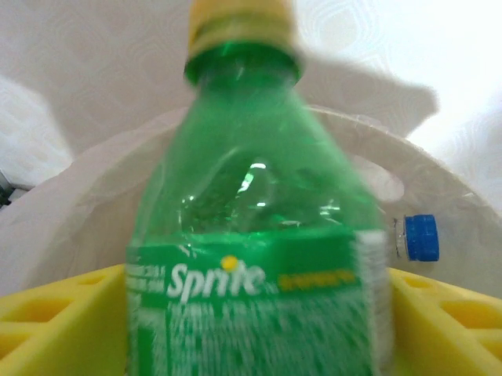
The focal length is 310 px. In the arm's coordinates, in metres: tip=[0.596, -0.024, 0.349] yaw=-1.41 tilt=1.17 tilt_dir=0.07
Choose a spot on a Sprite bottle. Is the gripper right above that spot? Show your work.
Sprite bottle: at (255, 258)
Spot straight below the gripper: (253, 282)
Offset right in the image ≈ -0.007 m
Offset up in the image ≈ -0.007 m (measured parallel to the ground, though from here the point appears above the landing spot)
Image right, in the arm's axes = (cos(yaw), sin(yaw)) = (cos(-1.41), sin(-1.41)) = (0.160, -0.987)
Image up, in the arm's axes = (-sin(yaw), cos(yaw)) = (0.987, 0.160)
Move = offset right × image right + offset up × image up = -0.007 × (0.160, -0.987) + (-0.007) × (0.987, 0.160) = (-0.008, 0.006) m
Target = tip + move = (0.596, -0.024) + (-0.008, 0.006) = (0.588, -0.018) m
Length of the move = √((-0.008)² + 0.006²) = 0.010 m
Lined up (within 0.02 m)? 0.010 < 0.02, so yes
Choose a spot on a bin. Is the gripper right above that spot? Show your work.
Bin: at (443, 184)
Spot straight below the gripper: (253, 282)
Offset right in the image ≈ 0.139 m
Offset up in the image ≈ 0.093 m
Image right, in the arm's axes = (cos(yaw), sin(yaw)) = (cos(-1.41), sin(-1.41)) = (0.160, -0.987)
Image up, in the arm's axes = (-sin(yaw), cos(yaw)) = (0.987, 0.160)
Move = offset right × image right + offset up × image up = 0.139 × (0.160, -0.987) + 0.093 × (0.987, 0.160) = (0.114, -0.122) m
Target = tip + move = (0.596, -0.024) + (0.114, -0.122) = (0.710, -0.146) m
Length of the move = √(0.114² + (-0.122)²) = 0.167 m
Lined up (within 0.02 m)? 0.167 ≥ 0.02, so no
